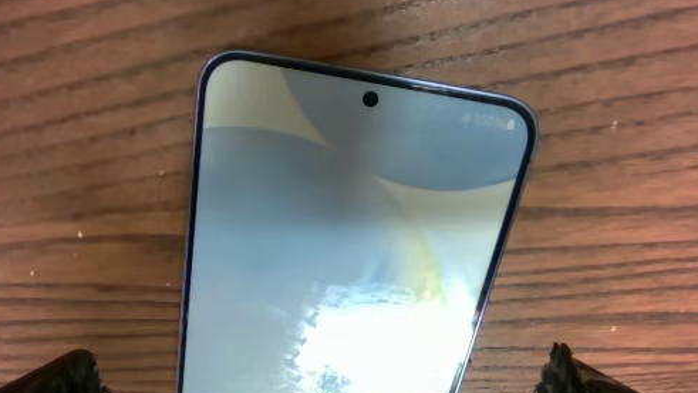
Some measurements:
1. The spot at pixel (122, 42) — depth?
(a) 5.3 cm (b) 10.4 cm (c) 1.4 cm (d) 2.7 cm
b
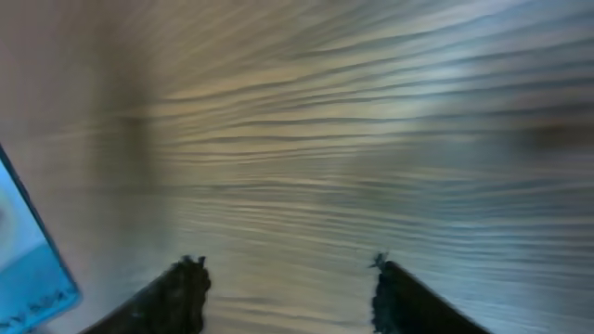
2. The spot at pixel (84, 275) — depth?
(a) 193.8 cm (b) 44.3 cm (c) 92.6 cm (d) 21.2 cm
b
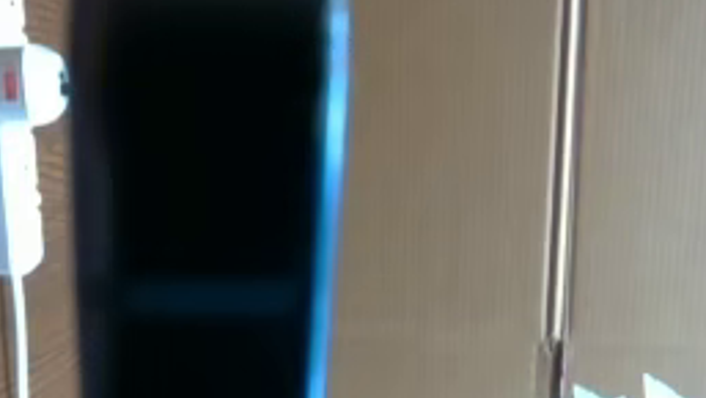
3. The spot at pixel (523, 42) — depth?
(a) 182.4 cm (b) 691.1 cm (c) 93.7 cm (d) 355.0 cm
c
